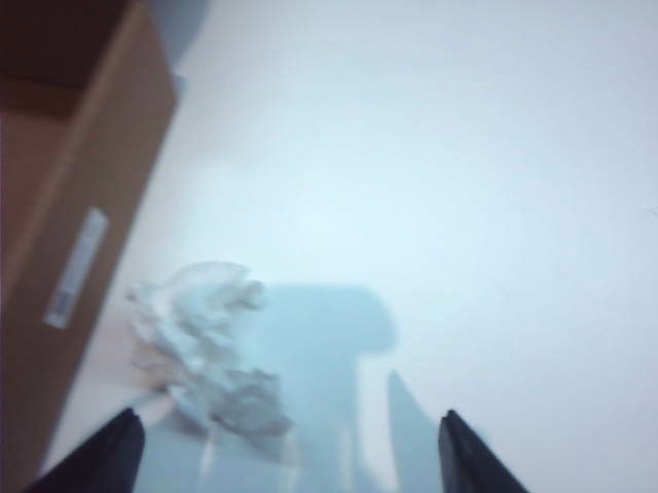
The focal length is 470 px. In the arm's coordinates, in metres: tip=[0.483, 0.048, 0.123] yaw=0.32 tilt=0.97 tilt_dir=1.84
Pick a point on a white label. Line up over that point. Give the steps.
White label: at (89, 236)
Going straight down, the gripper lands at: (295, 438)
Gap right in the image ≈ -0.078 m
Gap up in the image ≈ 0.065 m
Image right, in the arm's axes = (cos(yaw), sin(yaw)) = (cos(0.32), sin(0.32)) = (0.949, 0.315)
Image up, in the arm's axes = (-sin(yaw), cos(yaw)) = (-0.315, 0.949)
Move = gap right · image right + gap up · image up = -0.078 · (0.949, 0.315) + 0.065 · (-0.315, 0.949) = (-0.094, 0.037) m
New position = tip + move = (0.483, 0.048) + (-0.094, 0.037) = (0.389, 0.085) m
Distance to move = √((-0.094)² + 0.037²) = 0.101 m
Already lined up (within 0.02 m)? 0.101 ≥ 0.02, so no
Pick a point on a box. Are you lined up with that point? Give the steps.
Box: at (106, 108)
Going straight down, the gripper lands at: (295, 438)
Gap right in the image ≈ -0.070 m
Gap up in the image ≈ 0.102 m
Image right, in the arm's axes = (cos(yaw), sin(yaw)) = (cos(0.32), sin(0.32)) = (0.949, 0.315)
Image up, in the arm's axes = (-sin(yaw), cos(yaw)) = (-0.315, 0.949)
Move = gap right · image right + gap up · image up = -0.070 · (0.949, 0.315) + 0.102 · (-0.315, 0.949) = (-0.099, 0.075) m
New position = tip + move = (0.483, 0.048) + (-0.099, 0.075) = (0.384, 0.123) m
Distance to move = √((-0.099)² + 0.075²) = 0.124 m
Lined up (within 0.02 m)? 0.124 ≥ 0.02, so no
